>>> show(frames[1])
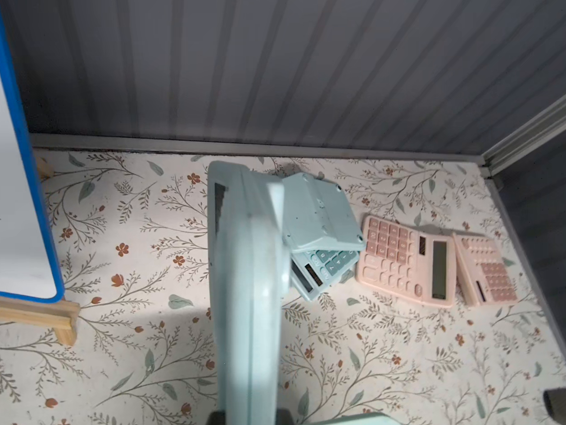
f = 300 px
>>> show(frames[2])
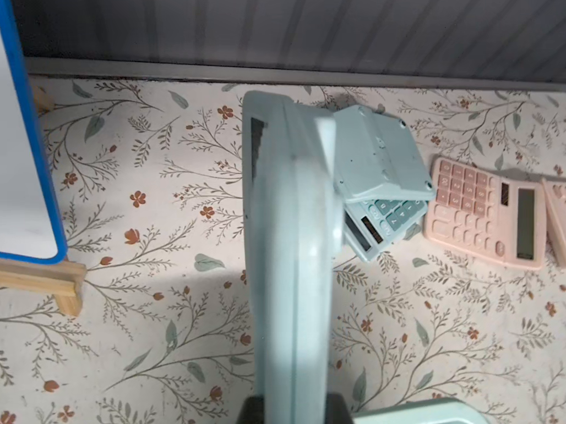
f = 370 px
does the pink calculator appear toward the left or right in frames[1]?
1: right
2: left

1

